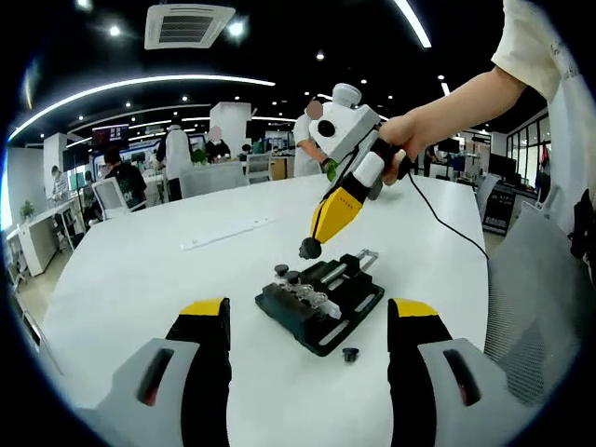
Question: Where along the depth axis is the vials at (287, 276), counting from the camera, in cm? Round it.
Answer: 23

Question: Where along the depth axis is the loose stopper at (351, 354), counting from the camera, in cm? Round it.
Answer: 17

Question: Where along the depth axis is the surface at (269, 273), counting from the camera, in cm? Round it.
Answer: 34

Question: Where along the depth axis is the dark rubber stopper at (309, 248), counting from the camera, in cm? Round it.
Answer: 16

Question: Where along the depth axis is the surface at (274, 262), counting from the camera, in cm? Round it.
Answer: 37

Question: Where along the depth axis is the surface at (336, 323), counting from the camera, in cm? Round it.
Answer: 22

